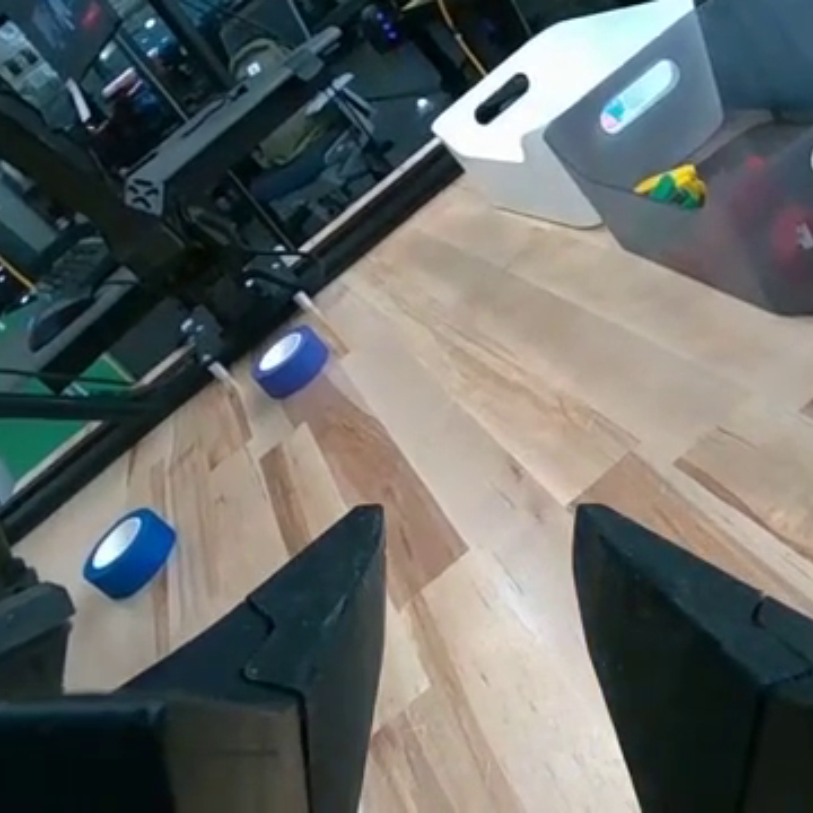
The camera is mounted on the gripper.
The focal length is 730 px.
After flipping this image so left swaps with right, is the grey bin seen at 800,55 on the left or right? Left.
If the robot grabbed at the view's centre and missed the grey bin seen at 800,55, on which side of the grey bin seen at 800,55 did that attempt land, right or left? Left.
